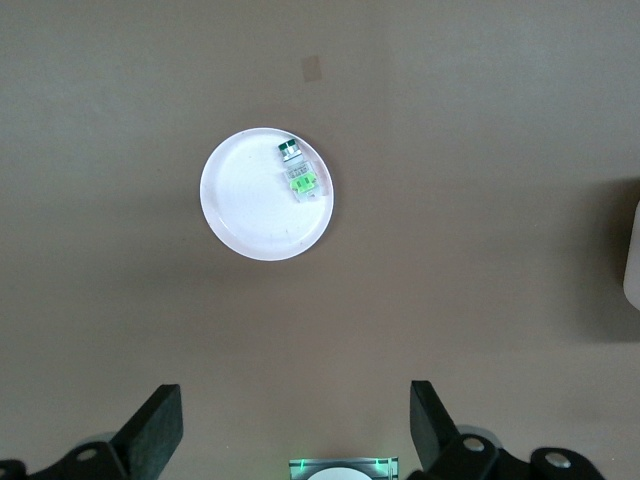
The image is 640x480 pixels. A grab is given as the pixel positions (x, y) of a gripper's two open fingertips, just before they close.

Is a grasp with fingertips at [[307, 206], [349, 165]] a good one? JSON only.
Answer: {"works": false, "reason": "slips"}

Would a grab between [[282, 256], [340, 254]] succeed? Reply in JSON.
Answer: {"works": false, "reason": "finger_hits_object"}

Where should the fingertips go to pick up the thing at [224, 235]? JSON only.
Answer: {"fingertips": [[283, 181], [338, 193]]}

